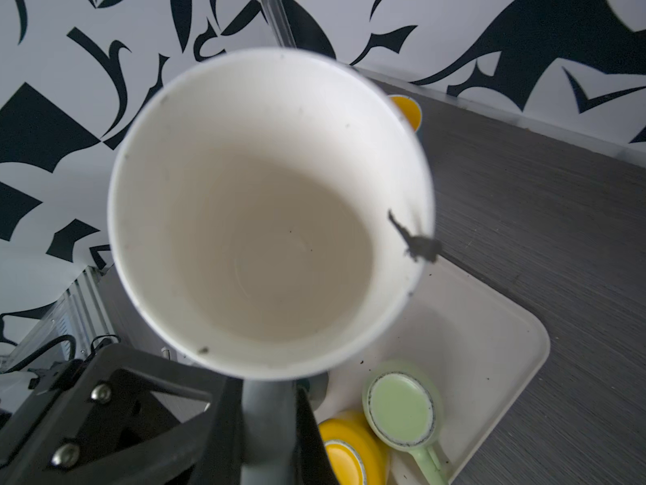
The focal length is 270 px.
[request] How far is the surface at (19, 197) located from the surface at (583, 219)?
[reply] 89.3 cm
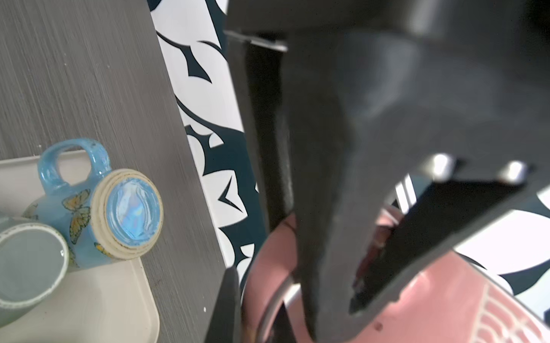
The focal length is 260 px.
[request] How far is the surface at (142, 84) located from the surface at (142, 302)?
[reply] 34.0 cm
